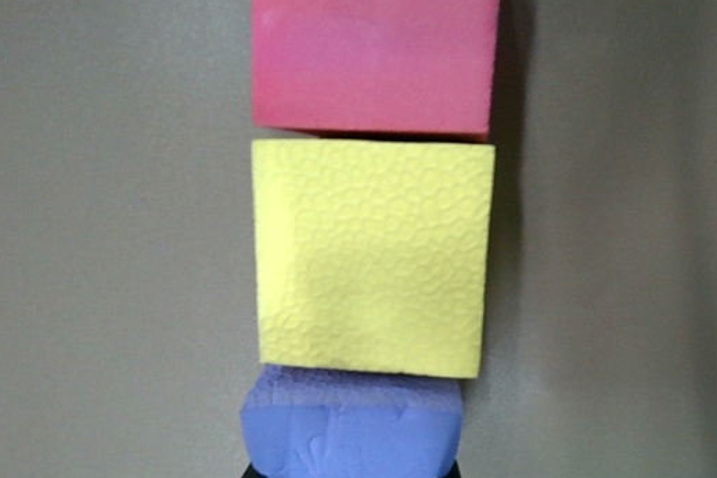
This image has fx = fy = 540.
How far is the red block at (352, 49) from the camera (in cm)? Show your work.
Real size ≈ 5.8 cm
Edge pixels: (252, 49), (494, 49)
Apparent size = 494 − 252 = 242 px
Depth = focal length × real size ÷ apparent size = 540 × 5.8 ÷ 242 = 12.9 cm
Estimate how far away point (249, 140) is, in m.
0.19
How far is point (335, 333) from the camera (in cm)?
14.1
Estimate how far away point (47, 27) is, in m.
0.18
